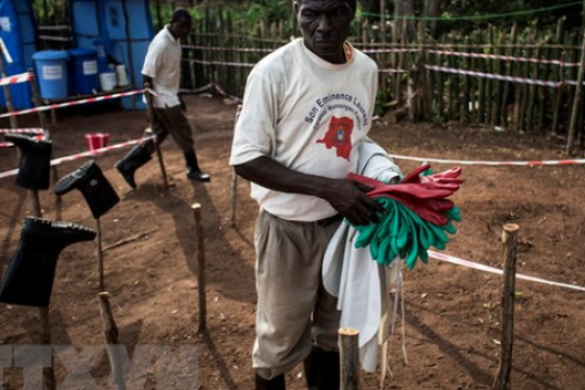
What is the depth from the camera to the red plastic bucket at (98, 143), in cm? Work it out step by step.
Opposite edges: (84, 137), (109, 137)
Actual size across the view ≈ 28.4 cm
Size in pixels = 109 − 84 = 25 px
Focal length ≈ 540 px
Depth = focal length × actual size ÷ size in pixels = 540 × 28.4 ÷ 25 = 613.4 cm
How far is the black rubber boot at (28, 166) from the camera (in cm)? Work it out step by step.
Opposite edges: (28, 136), (28, 190)
Actual size across the view ≈ 28.3 cm
Size in pixels = 190 − 136 = 54 px
Depth = focal length × actual size ÷ size in pixels = 540 × 28.3 ÷ 54 = 283.0 cm
